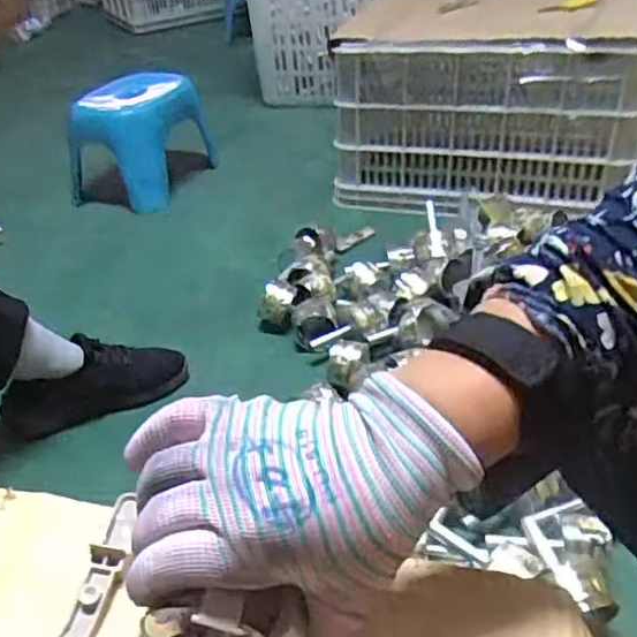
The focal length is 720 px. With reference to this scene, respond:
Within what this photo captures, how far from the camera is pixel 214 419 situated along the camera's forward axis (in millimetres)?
298

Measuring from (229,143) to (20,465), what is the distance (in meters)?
1.000

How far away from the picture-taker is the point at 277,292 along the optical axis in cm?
104.7

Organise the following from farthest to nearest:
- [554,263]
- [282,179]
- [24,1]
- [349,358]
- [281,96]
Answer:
[24,1]
[281,96]
[282,179]
[349,358]
[554,263]

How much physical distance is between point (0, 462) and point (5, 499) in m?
0.504

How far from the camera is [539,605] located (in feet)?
1.147

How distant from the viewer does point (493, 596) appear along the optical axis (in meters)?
0.355

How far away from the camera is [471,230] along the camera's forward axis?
3.785 ft

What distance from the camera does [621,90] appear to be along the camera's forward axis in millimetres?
1176

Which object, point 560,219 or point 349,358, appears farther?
point 560,219

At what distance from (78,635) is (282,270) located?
0.820 metres

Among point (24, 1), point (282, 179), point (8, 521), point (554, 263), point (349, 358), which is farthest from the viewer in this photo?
point (24, 1)

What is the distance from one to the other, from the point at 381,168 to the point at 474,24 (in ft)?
0.905

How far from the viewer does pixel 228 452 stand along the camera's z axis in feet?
0.919

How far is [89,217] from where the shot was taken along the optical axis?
1.592 meters

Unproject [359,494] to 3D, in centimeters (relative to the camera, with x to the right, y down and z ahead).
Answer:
(1.6, 6.8, 27.5)

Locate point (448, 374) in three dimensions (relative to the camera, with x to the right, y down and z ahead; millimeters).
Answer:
(53, 24, 308)

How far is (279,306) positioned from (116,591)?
2.319 feet

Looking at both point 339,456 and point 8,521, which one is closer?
point 339,456

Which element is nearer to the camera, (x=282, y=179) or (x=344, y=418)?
(x=344, y=418)

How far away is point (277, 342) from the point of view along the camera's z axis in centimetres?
103.9

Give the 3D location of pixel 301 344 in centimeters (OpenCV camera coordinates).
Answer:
(-2.6, 3.9, 102.2)

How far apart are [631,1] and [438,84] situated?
0.372 meters
